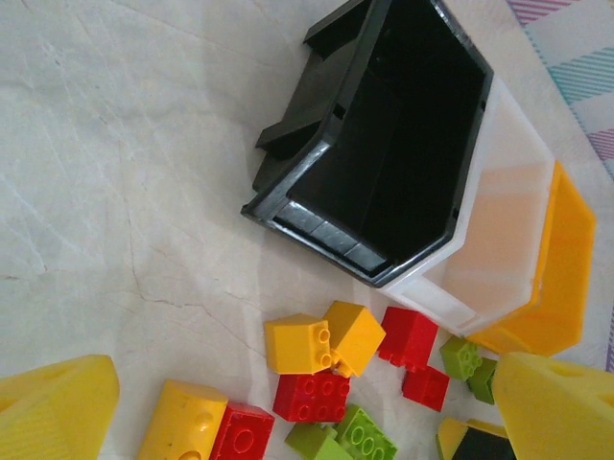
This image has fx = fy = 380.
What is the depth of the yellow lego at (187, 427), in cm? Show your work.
Physical span ≈ 3.5 cm
Edges: (153, 416), (214, 437)
Span in the image = √((214 - 153)² + (437 - 416)²) = 65 px
Distance = focal length × physical span / span in the image = 380 × 3.5 / 65 = 20.5 cm
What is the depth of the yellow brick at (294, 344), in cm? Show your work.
Physical span ≈ 4.2 cm
Edges: (265, 346), (329, 342)
Span in the image = √((329 - 265)² + (346 - 342)²) = 64 px
Distance = focal length × physical span / span in the image = 380 × 4.2 / 64 = 24.9 cm
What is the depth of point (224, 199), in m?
0.235
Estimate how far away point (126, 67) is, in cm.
20.2
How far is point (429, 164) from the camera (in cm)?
27.6
